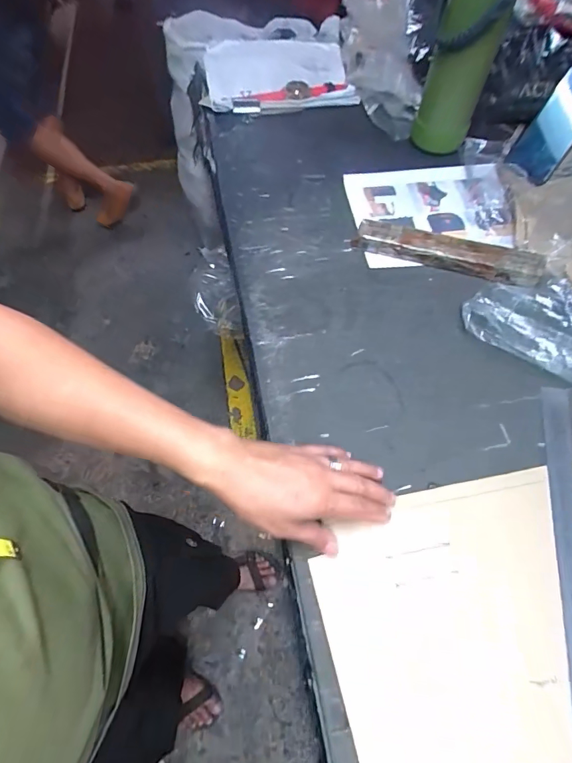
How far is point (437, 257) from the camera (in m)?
0.571
